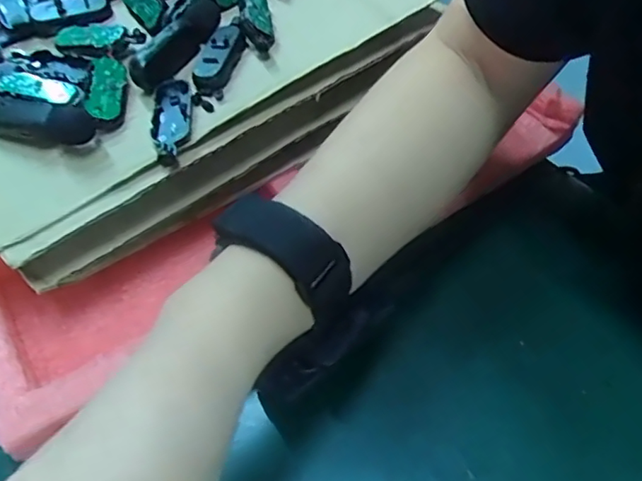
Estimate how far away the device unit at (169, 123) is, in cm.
28.5
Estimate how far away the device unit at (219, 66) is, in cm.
30.6
